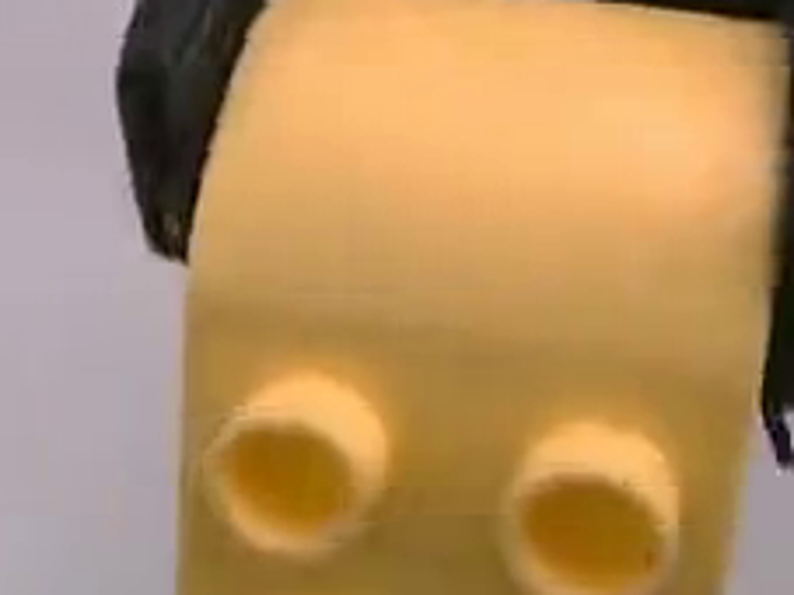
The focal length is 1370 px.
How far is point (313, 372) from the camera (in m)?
0.08
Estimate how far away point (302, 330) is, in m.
0.08
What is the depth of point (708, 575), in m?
0.08
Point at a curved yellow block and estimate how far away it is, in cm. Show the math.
Location: (487, 190)
Opposite edges: (184, 377), (746, 447)
Apparent size = √((746 − 184)² + (447 − 377)²) = 566 px
Real size ≈ 3.2 cm
Depth = focal length × real size / apparent size = 1370 × 3.2 / 566 = 7.7 cm
